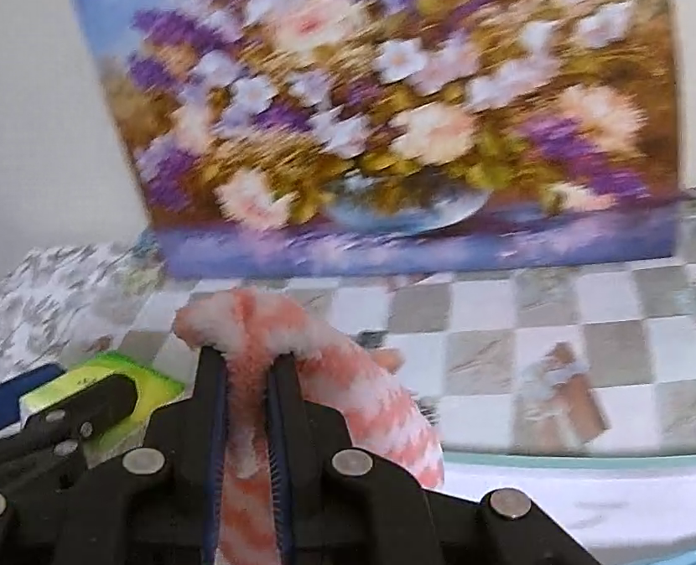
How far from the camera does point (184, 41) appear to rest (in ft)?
1.487

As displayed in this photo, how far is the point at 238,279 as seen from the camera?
60.0 cm

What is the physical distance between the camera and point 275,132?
487mm

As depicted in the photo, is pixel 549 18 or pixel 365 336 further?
pixel 365 336

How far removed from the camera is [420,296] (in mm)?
510

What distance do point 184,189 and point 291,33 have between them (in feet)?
0.727

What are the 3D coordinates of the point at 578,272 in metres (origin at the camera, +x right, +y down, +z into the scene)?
(0.229, -0.005, 0.473)

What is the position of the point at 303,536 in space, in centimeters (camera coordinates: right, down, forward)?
(-0.5, 3.8, 7.1)

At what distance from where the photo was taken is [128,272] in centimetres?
63.3

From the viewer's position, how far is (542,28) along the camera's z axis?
1.225 feet

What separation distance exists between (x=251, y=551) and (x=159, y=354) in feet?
1.462

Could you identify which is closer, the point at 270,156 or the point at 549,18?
the point at 549,18

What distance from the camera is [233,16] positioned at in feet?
1.405

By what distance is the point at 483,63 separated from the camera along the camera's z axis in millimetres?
403

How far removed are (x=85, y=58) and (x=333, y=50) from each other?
341mm

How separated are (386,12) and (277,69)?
0.388ft

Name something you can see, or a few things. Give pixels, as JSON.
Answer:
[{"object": "pink-and-white fluffy cloth", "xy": [314, 391]}]
